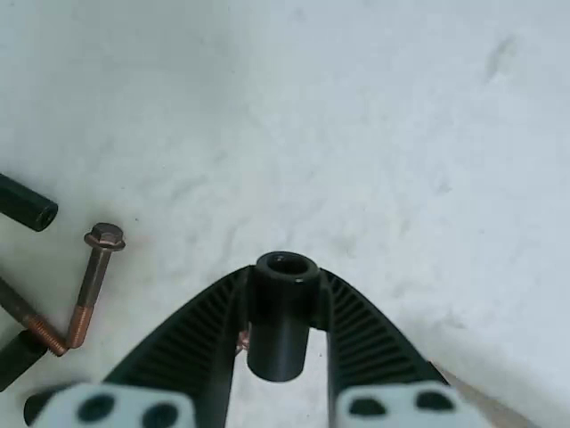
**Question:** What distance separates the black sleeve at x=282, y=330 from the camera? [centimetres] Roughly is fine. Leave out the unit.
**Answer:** 12

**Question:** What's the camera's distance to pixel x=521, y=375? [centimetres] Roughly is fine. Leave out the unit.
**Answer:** 26

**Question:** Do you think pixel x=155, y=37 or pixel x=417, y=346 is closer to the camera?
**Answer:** pixel x=155, y=37

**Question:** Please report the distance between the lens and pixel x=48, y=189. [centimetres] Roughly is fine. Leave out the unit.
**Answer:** 22

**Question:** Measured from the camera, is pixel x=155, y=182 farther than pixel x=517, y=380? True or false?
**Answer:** False

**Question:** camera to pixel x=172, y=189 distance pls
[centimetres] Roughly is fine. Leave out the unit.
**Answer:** 22

